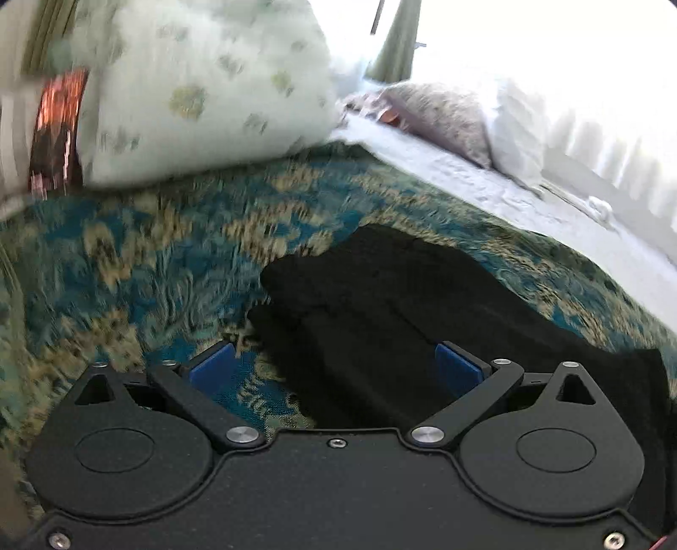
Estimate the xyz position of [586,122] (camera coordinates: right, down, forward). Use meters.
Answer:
(1.210, -0.698, 1.045)

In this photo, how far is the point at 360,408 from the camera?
14.9 cm

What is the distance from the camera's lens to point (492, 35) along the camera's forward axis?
1.125 m

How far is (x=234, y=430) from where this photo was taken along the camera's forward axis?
0.060 m

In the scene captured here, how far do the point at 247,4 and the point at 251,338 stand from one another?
547 millimetres

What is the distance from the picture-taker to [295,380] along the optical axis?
6.75 inches

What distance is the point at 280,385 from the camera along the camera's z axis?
169mm

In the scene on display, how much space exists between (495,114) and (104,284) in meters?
0.995

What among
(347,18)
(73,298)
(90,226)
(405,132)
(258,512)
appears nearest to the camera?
(258,512)

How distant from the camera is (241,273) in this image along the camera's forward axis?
23.9 cm

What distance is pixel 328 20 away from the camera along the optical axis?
1.104m

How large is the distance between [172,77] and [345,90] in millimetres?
1370

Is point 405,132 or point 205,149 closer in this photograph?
point 205,149

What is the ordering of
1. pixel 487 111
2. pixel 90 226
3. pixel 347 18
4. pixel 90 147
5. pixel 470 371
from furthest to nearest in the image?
pixel 347 18
pixel 487 111
pixel 90 147
pixel 90 226
pixel 470 371

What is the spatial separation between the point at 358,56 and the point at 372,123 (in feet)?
2.339

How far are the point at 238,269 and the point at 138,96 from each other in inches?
8.19

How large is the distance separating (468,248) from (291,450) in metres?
0.357

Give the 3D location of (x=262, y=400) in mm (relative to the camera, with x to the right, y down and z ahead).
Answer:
(-41, 73, 158)

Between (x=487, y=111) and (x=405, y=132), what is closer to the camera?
(x=487, y=111)

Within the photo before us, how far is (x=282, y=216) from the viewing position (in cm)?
32.4

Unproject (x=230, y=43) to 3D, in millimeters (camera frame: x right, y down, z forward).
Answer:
(-147, -308, 337)

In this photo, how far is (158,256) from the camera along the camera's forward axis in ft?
0.753

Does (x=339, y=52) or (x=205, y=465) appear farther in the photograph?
(x=339, y=52)
